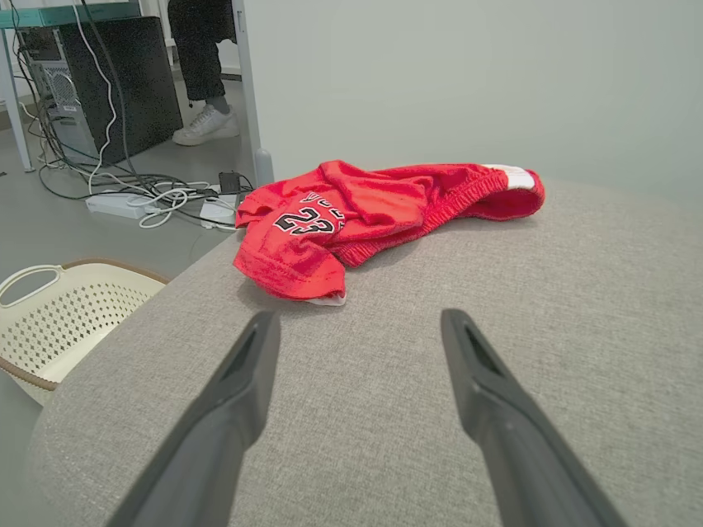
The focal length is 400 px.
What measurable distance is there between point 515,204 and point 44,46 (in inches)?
66.57

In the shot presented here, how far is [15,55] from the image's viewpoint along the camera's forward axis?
1462 millimetres

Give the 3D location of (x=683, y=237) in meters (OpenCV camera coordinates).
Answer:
(0.278, -0.023, 0.320)

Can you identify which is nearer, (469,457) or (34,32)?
(469,457)

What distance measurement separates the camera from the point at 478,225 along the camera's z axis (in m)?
0.343

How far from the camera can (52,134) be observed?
5.310 feet

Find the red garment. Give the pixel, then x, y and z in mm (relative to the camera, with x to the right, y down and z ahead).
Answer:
[371,213], at (14, -35, 288)

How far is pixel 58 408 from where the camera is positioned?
0.230 meters

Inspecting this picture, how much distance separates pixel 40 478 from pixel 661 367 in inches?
13.11

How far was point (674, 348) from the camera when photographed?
21.5cm

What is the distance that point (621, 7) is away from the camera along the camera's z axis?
57.5 cm

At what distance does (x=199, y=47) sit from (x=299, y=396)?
79.17 inches

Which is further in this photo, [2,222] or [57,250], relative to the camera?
[2,222]

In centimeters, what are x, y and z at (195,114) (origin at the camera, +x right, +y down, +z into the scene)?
(-78.4, -75.1, 211.8)

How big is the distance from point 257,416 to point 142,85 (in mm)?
1977

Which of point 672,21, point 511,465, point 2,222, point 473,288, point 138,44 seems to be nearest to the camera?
point 511,465

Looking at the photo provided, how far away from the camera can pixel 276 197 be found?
358mm

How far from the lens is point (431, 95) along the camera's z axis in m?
0.745
